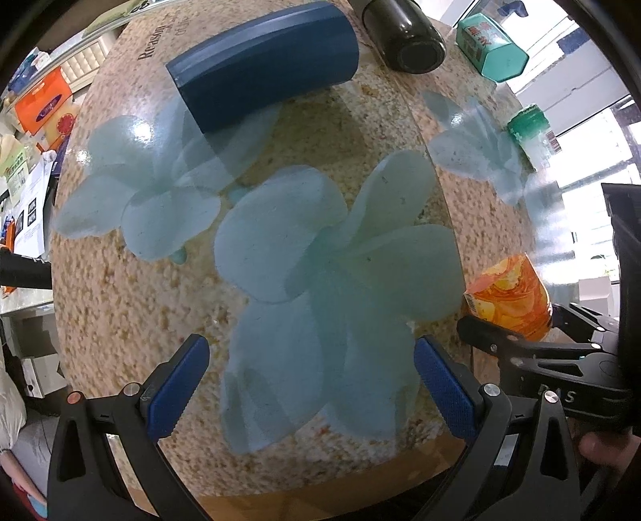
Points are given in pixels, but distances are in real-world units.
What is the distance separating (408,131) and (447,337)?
6.67 inches

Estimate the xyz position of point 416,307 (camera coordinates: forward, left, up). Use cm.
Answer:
(15.8, -6.9, -2.8)

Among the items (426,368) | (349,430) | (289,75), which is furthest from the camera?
(349,430)

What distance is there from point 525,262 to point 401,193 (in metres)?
0.102

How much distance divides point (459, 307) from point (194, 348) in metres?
0.179

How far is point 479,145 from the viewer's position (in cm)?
19.5

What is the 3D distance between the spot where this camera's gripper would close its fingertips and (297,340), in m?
0.017

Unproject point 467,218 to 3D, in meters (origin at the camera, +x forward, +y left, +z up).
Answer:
(0.176, -0.128, 0.040)

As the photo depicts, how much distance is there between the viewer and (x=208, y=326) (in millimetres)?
132

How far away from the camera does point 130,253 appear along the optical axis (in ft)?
0.413

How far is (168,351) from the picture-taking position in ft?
0.410

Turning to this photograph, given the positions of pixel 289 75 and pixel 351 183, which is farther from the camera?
pixel 351 183

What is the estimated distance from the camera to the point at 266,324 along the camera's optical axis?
0.139 metres

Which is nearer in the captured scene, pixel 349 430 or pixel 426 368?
pixel 426 368

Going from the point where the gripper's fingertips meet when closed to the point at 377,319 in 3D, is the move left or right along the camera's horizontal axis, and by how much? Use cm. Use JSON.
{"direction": "right", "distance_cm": 4.0}

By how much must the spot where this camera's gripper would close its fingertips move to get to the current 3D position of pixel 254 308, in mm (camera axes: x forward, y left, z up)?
(8, 35, 10)

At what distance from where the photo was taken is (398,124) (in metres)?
0.174

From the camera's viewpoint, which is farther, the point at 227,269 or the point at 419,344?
the point at 227,269

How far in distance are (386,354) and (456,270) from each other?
0.084 meters

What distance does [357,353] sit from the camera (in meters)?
0.147

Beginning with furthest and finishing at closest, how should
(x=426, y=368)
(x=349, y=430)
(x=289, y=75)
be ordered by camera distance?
(x=349, y=430) → (x=289, y=75) → (x=426, y=368)

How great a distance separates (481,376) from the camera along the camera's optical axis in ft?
0.538

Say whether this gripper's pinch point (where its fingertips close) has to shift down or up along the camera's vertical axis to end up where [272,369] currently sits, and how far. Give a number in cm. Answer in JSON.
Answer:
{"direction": "down", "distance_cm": 2.7}

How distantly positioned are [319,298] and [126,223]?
0.452 ft

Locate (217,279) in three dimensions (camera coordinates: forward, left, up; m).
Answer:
(0.136, 0.057, -0.008)

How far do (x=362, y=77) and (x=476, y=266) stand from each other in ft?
0.646

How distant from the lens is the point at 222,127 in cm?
14.6
